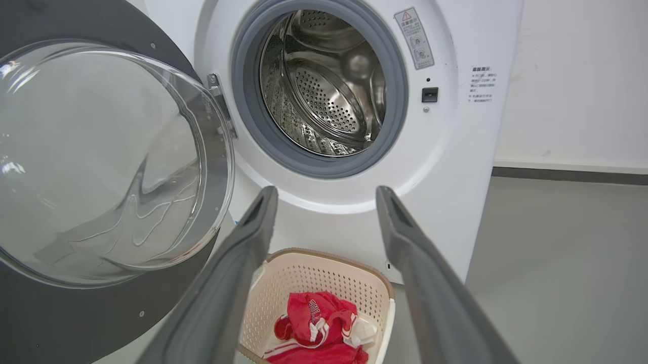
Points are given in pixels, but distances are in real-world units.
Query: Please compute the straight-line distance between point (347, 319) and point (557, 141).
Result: I'd say 92.7 centimeters.
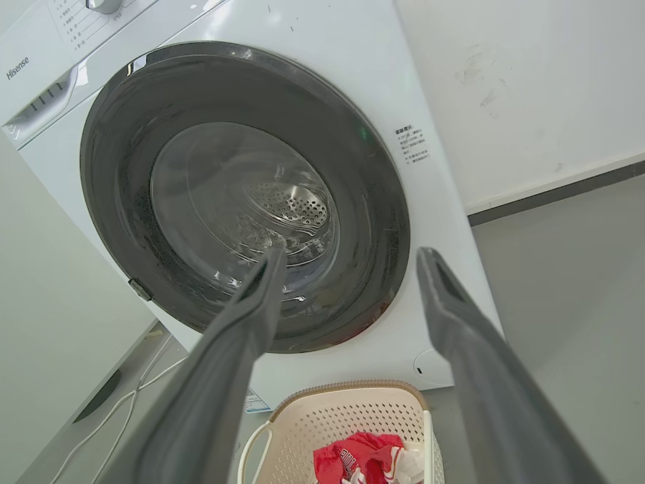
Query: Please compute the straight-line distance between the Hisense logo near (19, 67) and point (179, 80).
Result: I'd say 27.1 centimeters.
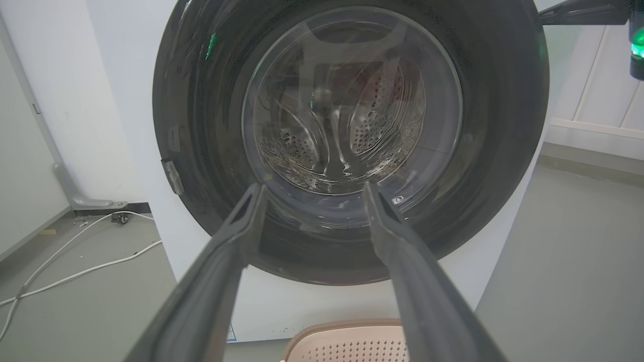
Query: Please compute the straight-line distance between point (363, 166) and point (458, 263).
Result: I'd say 27.4 centimeters.
